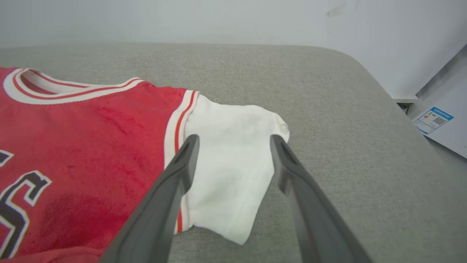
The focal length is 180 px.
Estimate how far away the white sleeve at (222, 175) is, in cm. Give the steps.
Physical size ≈ 13.1 cm
Endpoints: (206, 228), (245, 106)
Size in the image = √((245 - 206)² + (228 - 106)²) = 128 px
Depth = focal length × physical size / size in the image = 180 × 13.1 / 128 = 18.4 cm
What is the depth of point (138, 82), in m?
0.227
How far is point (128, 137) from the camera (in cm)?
17.8
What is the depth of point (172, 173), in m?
0.078
